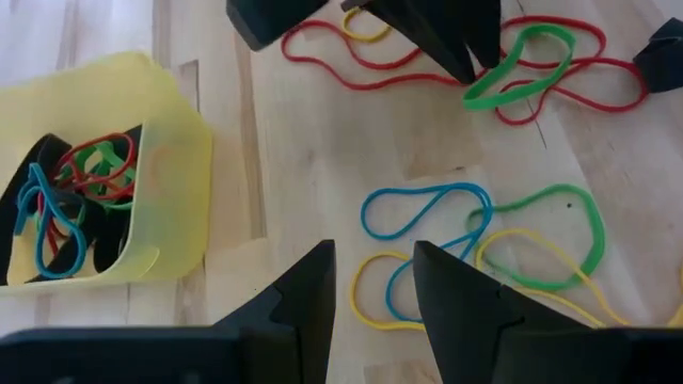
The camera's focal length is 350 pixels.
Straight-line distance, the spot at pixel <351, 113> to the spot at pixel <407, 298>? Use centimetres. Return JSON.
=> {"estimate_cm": 11.7}
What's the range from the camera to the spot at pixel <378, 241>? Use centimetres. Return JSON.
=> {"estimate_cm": 19.1}
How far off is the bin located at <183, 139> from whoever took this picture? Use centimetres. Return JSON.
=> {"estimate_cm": 20.3}
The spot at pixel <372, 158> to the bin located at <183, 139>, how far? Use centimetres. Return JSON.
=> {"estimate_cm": 11.3}
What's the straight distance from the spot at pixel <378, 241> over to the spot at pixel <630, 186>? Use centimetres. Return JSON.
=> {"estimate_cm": 12.9}
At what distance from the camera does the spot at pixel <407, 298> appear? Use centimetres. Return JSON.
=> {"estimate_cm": 17.9}
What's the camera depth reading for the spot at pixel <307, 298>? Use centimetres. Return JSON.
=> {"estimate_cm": 6.8}
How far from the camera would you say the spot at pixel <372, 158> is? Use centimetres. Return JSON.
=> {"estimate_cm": 20.8}
